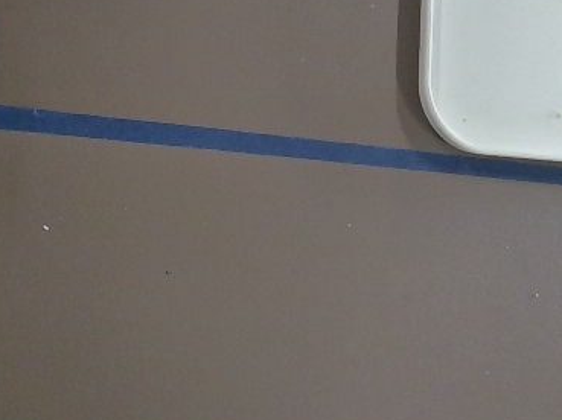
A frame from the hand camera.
<question>Tell me the distance between the camera and the point at 495,365. Reply in plain English.</question>
<answer>The z-distance from the camera to the point at 495,365 is 36.2 centimeters.</answer>
<question>depth of the point at 224,242
Reply in plain English.</question>
<answer>Seen from the camera, the point at 224,242 lies at a depth of 31.7 centimeters.</answer>
<question>is the point at 67,47 closer than 48 centimeters to the camera
True or false?</question>
<answer>True</answer>
<question>Length of the straight line joining the point at 224,242 and the point at 67,47? Reply in plain English.</question>
<answer>As the crow flies, the point at 224,242 to the point at 67,47 is 10.7 centimeters.</answer>
<question>What's the as-the-crow-flies distance from the point at 210,285 to the point at 495,365? Reply in plain English.</question>
<answer>The point at 495,365 lies at a distance from the point at 210,285 of about 15.4 centimeters.</answer>
